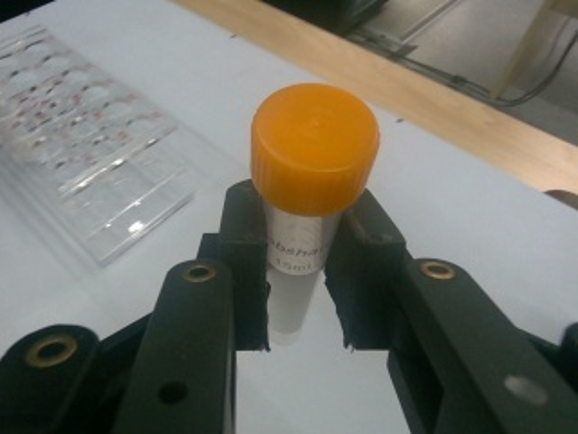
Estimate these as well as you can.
In this photo, of the spot at (13, 219) and the spot at (428, 98), the more distant one is the spot at (428, 98).
Seen from the camera, the spot at (82, 167) lies at a depth of 20.6 centimetres.
The distance from the camera to the orange cap at pixel (315, 150) is 5.7 centimetres.
In this image, the depth of the spot at (217, 219) is roughly 27.7 centimetres.
Measured from the camera, the closer of the spot at (311, 393) and the spot at (438, 78) is the spot at (311, 393).
The spot at (82, 167) and the orange cap at pixel (315, 150) are 19.0 centimetres apart.
The spot at (288, 360) appears at a camera distance of 22.5 centimetres.
The vector from the spot at (217, 219) to the spot at (428, 98) has a length of 26.0 centimetres.
